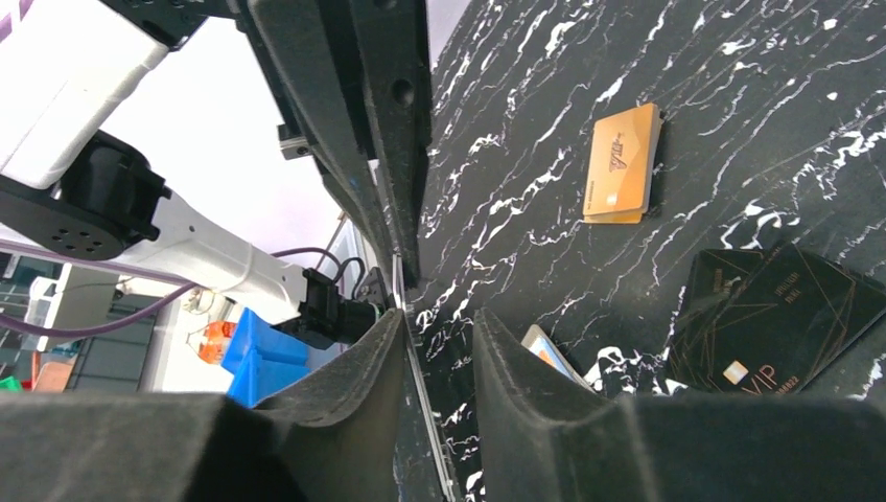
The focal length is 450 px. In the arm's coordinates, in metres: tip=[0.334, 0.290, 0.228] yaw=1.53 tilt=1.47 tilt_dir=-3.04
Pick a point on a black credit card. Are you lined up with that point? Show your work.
Black credit card: pixel (798, 311)
Where the gripper would land if it went straight down: (732, 396)
Offset right in the image ≈ 0.050 m
Offset up in the image ≈ 0.034 m
Image right, in the arm's axes = (cos(yaw), sin(yaw)) = (cos(1.53), sin(1.53)) = (0.041, 0.999)
Image up, in the arm's axes = (-sin(yaw), cos(yaw)) = (-0.999, 0.041)
Move = offset right · image right + offset up · image up = 0.050 · (0.041, 0.999) + 0.034 · (-0.999, 0.041) = (-0.032, 0.051) m
Goal = tip + move = (0.334, 0.290) + (-0.032, 0.051) = (0.302, 0.341) m
Distance to move = √((-0.032)² + 0.051²) = 0.060 m
Lined up (within 0.02 m)? 0.060 ≥ 0.02, so no
